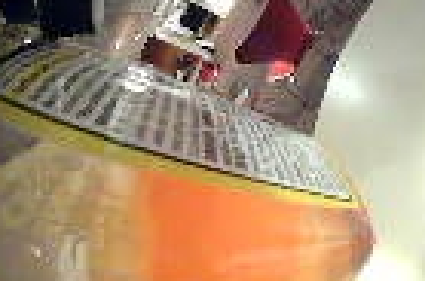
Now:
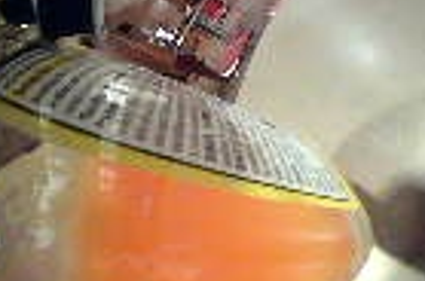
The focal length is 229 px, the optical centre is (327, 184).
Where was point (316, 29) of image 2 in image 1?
[362, 150]
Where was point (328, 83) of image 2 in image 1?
[382, 192]
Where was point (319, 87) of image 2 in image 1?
[377, 193]
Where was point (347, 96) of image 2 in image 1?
[395, 200]
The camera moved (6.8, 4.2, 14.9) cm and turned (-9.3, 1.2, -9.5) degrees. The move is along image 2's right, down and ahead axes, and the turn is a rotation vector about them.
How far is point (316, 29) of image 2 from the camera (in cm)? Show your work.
Match in image 1: (362, 150)
Lens distortion: too large to triangulate
Estimated depth ≈ 18.0 cm
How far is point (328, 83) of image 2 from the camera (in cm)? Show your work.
Match in image 1: (382, 192)
Lens distortion: too large to triangulate
Estimated depth ≈ 14.9 cm
